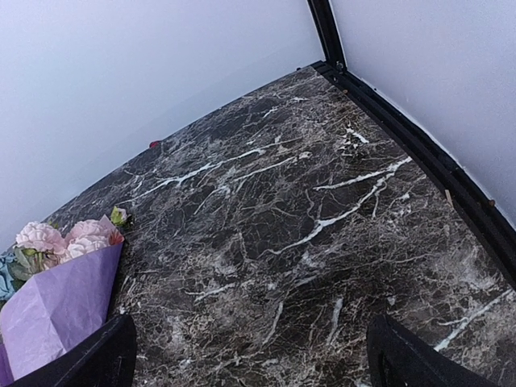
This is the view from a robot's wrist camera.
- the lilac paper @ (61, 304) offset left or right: 8.5 in to the left
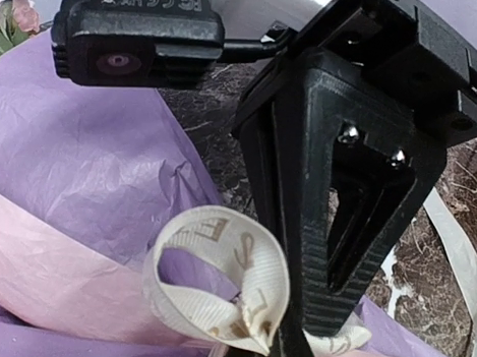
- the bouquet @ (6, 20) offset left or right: 8.2 in to the left
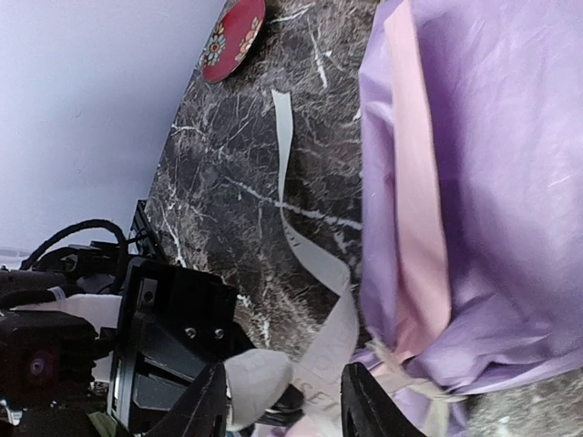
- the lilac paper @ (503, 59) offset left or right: 3.5 in to the right
